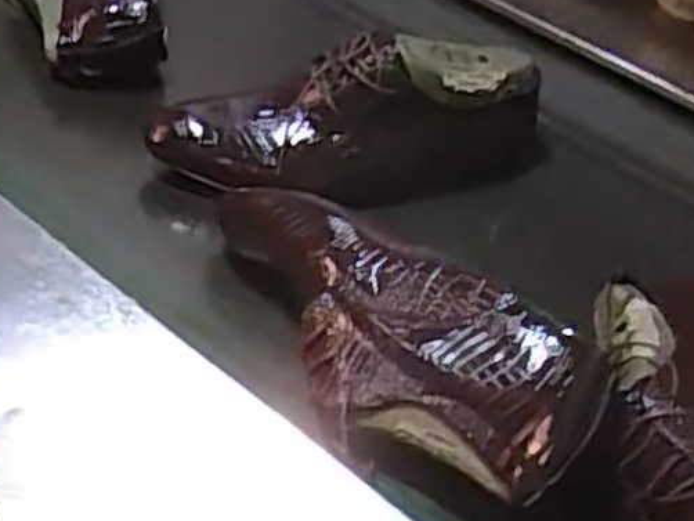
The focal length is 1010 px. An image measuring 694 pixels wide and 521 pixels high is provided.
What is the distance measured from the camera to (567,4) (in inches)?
35.96

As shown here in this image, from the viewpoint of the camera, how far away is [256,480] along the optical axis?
0.51m

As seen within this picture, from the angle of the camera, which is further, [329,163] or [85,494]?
[329,163]

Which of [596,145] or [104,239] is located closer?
[104,239]

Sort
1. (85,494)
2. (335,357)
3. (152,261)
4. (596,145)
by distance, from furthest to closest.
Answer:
(596,145), (152,261), (335,357), (85,494)

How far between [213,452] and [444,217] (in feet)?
0.95

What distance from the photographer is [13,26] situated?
0.85 metres

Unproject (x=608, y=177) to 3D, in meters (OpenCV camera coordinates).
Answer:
(0.204, -0.065, 0.797)

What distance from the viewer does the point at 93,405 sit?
53.1cm

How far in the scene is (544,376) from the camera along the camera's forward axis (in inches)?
20.23

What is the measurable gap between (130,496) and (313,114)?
31.6 cm

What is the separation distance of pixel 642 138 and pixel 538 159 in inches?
3.58

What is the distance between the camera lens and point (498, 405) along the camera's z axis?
0.52m

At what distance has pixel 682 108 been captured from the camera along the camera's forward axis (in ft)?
2.75

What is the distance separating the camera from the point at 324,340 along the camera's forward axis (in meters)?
0.56

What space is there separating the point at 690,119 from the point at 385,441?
1.455ft

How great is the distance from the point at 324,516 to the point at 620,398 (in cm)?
17.2

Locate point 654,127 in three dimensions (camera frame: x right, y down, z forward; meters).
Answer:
(0.249, -0.108, 0.828)

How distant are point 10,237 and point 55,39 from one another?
220 mm

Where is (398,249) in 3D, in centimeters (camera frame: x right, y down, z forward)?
(3.0, -0.7, 59.2)

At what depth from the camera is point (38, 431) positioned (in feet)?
1.70

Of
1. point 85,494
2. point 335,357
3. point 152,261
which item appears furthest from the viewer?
point 152,261
